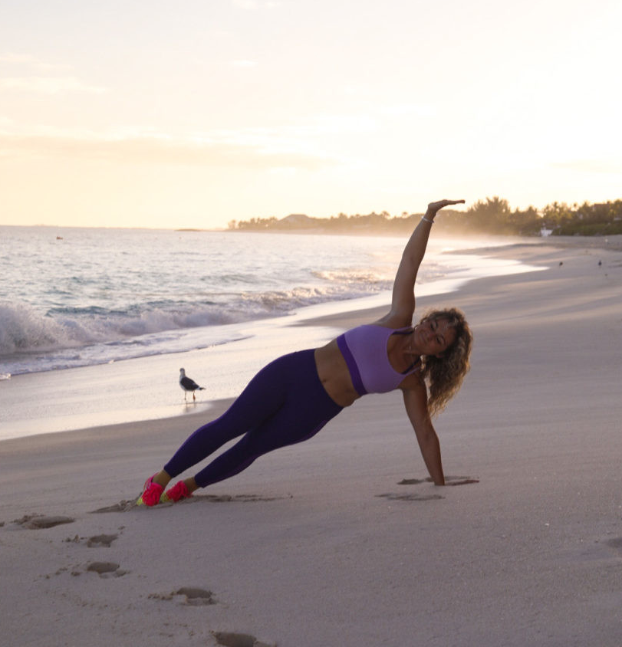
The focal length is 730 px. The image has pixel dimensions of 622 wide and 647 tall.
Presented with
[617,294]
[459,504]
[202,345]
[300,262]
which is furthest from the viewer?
[300,262]

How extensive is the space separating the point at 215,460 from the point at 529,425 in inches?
94.6

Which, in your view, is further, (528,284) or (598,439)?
(528,284)

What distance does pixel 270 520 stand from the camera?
3.52m

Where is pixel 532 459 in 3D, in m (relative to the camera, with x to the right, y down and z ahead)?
(1.29, 0.79, 4.25)

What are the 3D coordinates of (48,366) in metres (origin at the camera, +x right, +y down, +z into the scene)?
(-4.15, 0.69, 11.42)

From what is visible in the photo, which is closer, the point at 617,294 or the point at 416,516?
the point at 416,516

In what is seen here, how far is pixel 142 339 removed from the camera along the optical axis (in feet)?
49.4

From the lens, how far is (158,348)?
1327cm

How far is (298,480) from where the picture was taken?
4.30 metres

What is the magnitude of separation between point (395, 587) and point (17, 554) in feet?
5.59

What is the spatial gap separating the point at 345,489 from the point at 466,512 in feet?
2.64

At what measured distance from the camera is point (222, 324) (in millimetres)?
17841

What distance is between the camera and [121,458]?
532 cm

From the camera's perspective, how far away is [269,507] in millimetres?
3756

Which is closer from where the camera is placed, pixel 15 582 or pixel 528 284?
pixel 15 582

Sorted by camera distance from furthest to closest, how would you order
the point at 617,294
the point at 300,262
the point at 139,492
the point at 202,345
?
1. the point at 300,262
2. the point at 617,294
3. the point at 202,345
4. the point at 139,492

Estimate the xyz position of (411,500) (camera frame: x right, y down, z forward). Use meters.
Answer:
(0.51, 0.89, 3.66)

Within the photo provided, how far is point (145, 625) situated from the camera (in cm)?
247

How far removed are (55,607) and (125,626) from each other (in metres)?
0.35

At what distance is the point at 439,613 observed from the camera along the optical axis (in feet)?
7.94

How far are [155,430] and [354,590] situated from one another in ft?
13.2

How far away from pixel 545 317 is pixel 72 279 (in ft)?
78.9
